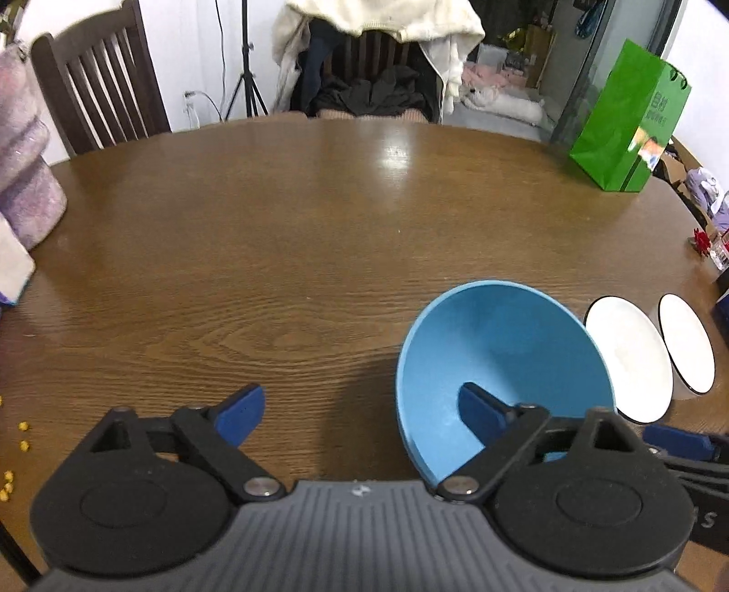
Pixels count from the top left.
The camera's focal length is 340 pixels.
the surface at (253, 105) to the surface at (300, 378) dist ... 1574 mm
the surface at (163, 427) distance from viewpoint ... 81 mm
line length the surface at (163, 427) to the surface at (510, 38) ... 4380 mm
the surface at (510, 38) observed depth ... 2704 mm
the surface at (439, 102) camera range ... 1120 mm
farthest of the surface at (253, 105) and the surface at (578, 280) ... the surface at (253, 105)
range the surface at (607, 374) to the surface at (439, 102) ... 1249 mm
